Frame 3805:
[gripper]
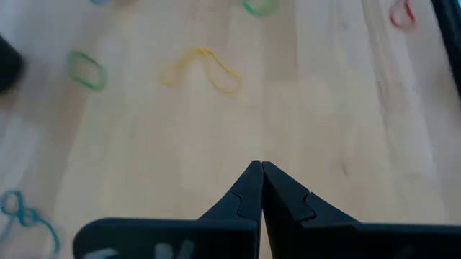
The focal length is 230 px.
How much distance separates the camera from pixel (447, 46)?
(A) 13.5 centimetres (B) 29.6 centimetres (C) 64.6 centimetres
B

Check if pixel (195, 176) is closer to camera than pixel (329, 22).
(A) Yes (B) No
A

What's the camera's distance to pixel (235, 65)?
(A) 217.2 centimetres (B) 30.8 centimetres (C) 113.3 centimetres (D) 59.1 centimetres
B

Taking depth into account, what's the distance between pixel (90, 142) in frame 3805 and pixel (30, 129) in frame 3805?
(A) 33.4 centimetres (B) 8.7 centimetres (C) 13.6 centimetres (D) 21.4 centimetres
B

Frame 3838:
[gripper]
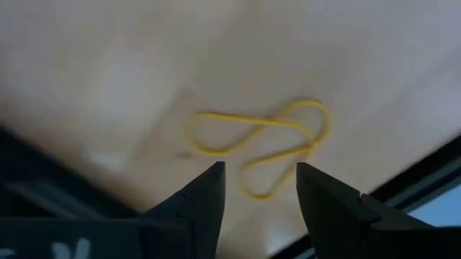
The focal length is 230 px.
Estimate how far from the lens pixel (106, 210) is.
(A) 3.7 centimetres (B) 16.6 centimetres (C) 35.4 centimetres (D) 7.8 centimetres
B

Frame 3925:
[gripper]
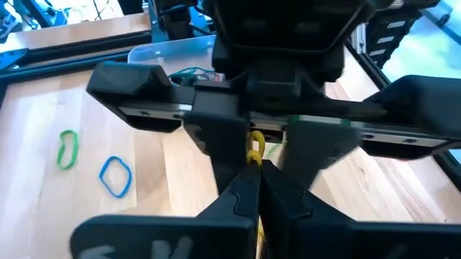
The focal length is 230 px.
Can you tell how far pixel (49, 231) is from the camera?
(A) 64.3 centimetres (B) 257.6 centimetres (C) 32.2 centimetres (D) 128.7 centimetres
C

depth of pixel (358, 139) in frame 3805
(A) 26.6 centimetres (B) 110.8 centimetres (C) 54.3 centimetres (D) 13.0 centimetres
A

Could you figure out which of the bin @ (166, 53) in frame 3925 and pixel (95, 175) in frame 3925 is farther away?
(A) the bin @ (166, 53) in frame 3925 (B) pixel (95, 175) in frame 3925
A

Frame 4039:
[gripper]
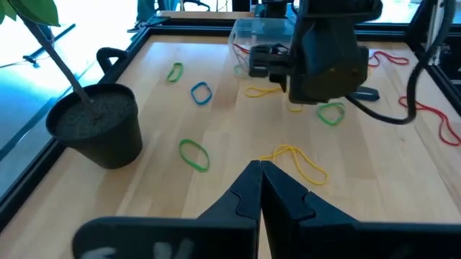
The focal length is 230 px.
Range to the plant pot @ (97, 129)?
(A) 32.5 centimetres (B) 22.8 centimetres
A

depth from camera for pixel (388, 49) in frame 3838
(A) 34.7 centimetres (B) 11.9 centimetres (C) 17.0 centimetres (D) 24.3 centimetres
B

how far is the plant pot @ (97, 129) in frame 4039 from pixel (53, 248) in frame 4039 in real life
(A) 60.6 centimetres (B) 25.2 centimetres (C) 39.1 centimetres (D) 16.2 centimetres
D

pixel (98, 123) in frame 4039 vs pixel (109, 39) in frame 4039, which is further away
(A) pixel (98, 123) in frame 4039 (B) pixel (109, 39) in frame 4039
B

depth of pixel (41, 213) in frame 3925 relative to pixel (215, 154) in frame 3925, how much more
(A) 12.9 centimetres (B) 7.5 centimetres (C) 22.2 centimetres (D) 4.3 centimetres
C

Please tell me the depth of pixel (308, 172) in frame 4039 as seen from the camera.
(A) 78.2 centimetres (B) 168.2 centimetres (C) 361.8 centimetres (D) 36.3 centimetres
D

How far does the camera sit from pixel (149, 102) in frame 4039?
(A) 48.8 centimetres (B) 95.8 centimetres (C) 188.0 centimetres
A

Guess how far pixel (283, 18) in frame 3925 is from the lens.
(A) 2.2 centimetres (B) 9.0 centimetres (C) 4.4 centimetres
B

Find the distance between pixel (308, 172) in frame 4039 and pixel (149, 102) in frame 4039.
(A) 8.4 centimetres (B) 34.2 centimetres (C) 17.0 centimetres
B

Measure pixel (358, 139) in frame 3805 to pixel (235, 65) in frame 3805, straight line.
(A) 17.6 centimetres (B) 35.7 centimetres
A

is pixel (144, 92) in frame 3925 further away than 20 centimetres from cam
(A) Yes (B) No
B

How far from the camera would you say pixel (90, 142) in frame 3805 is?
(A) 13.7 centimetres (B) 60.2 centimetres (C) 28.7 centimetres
C

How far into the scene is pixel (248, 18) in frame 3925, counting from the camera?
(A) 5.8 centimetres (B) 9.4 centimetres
B

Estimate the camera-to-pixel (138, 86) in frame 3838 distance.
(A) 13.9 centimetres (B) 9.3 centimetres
A

